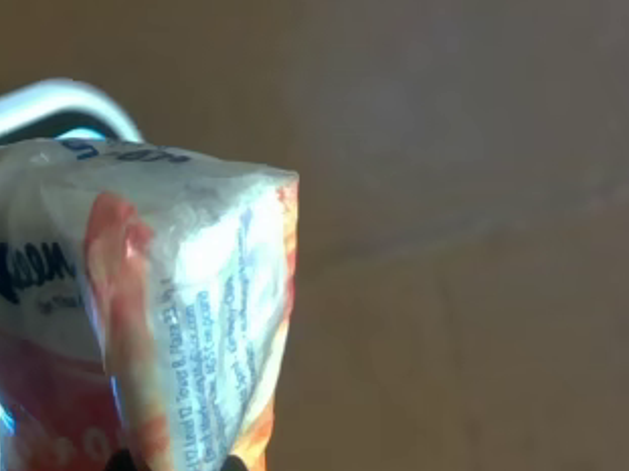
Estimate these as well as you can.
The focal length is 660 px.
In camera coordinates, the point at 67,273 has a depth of 8 centimeters.
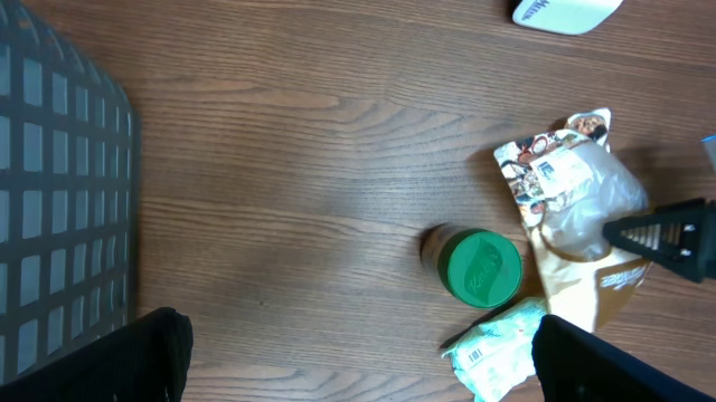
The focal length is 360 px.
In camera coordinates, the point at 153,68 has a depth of 35 centimeters.
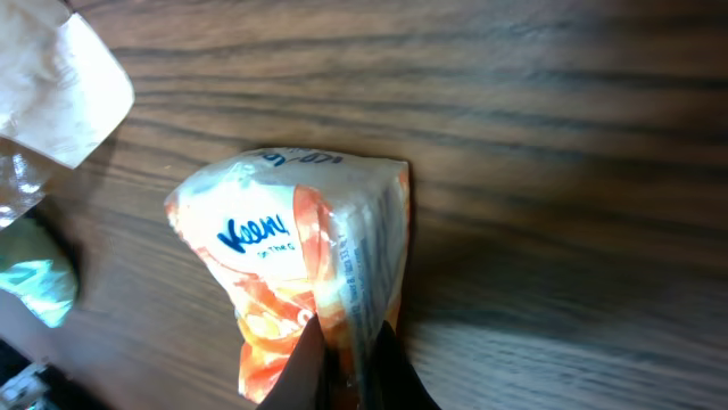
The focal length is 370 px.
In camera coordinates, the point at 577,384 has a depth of 8 centimeters.
